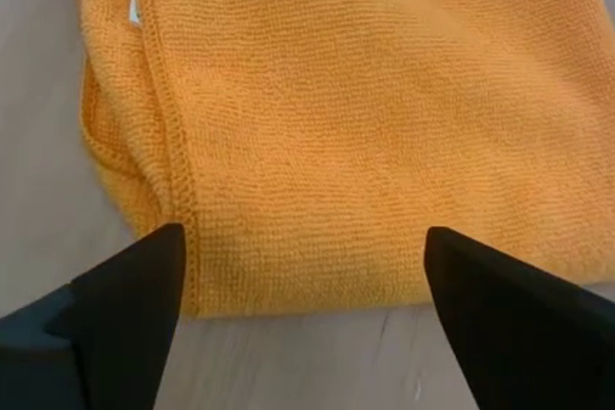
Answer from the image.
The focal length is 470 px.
| measured depth of the orange cloth @ (363,89) | 15.6 cm |
| lateral correction for the orange cloth @ (363,89) | right |
| wrist-cam vertical offset from the tool axis to the orange cloth @ (363,89) | 2.8 cm up |
